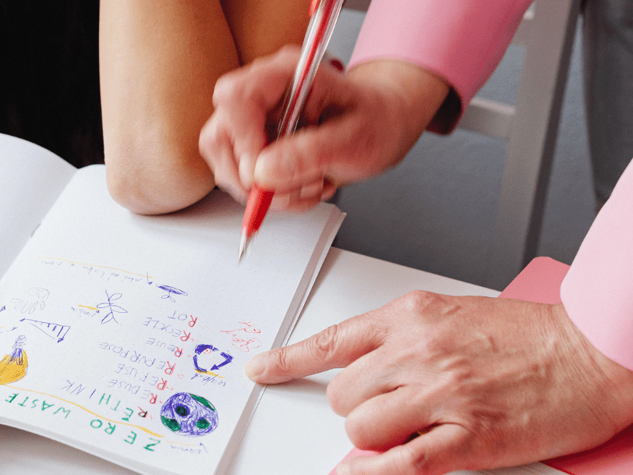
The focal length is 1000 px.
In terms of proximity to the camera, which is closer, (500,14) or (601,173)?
(500,14)

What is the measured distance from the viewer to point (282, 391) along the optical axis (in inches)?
22.2

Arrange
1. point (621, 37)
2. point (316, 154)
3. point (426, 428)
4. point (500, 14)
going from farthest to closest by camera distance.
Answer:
point (621, 37)
point (500, 14)
point (316, 154)
point (426, 428)

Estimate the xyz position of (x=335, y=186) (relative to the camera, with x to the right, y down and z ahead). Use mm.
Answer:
(12, -35, 679)

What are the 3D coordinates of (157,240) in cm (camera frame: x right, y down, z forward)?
(-10, 0, 65)

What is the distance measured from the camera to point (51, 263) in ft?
2.04

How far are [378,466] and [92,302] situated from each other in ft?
0.66

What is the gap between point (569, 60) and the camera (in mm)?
1100

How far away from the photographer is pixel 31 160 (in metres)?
0.71

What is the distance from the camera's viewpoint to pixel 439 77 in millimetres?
732

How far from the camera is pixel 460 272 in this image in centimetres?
173

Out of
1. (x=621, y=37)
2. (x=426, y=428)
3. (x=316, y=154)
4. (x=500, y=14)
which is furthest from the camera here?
(x=621, y=37)

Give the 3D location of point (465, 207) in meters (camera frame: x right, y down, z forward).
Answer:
(0.26, -0.05, 1.77)

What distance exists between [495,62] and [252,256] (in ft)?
0.89

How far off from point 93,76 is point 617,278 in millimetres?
650

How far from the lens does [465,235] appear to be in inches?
69.0

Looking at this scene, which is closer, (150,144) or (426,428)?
(426,428)

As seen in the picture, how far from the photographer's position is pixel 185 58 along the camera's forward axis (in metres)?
0.71

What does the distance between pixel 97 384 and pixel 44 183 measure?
0.21 meters

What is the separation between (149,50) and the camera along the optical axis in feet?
2.33

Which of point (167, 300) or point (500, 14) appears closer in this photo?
point (167, 300)

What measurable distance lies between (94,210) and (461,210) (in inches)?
46.2

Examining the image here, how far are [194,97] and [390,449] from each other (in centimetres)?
31
